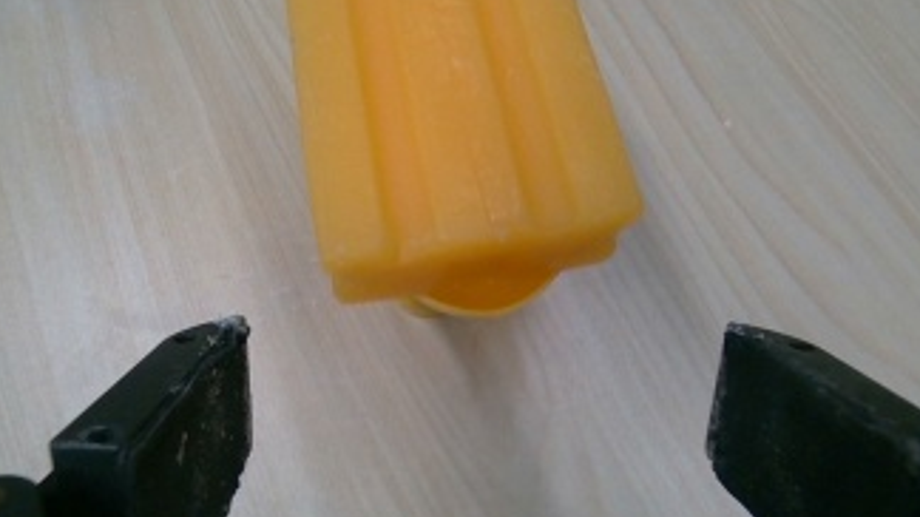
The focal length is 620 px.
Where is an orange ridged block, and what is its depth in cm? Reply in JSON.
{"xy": [472, 183], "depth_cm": 13.6}
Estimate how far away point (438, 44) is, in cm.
14.9
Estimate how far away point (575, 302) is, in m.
0.217
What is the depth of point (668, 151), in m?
0.235
